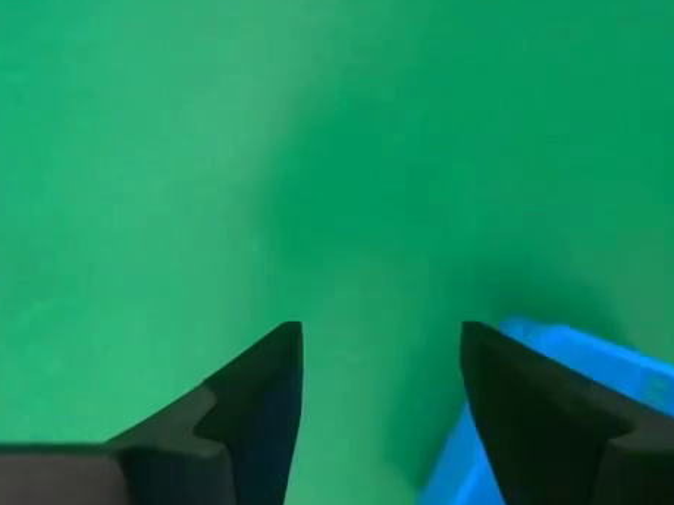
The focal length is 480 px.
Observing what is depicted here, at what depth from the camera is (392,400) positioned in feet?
0.885

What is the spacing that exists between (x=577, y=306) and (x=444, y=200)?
0.325ft

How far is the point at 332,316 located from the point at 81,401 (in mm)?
146

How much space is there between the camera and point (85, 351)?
0.830 feet

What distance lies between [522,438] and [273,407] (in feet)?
0.134

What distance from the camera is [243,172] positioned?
23.9 centimetres

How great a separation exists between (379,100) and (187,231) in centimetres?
11.7

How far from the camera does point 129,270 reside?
0.806ft

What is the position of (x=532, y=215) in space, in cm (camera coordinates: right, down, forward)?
(10.3, -2.0, 25.1)

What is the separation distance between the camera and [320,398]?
26.7cm

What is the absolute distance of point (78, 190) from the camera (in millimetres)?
236

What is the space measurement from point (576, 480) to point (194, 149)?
0.711 feet

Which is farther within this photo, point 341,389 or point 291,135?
point 341,389

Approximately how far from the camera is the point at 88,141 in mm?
232

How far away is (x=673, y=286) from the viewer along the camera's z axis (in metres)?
0.265

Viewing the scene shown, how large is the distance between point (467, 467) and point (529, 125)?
0.563ft

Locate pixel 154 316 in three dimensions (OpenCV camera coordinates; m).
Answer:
(-0.097, 0.034, 0.251)

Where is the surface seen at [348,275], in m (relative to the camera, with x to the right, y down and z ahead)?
(0.006, 0.012, 0.253)

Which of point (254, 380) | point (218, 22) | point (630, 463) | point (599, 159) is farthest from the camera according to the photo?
point (599, 159)

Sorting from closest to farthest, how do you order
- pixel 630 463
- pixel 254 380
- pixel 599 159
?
pixel 630 463 → pixel 254 380 → pixel 599 159

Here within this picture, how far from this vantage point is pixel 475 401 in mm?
95
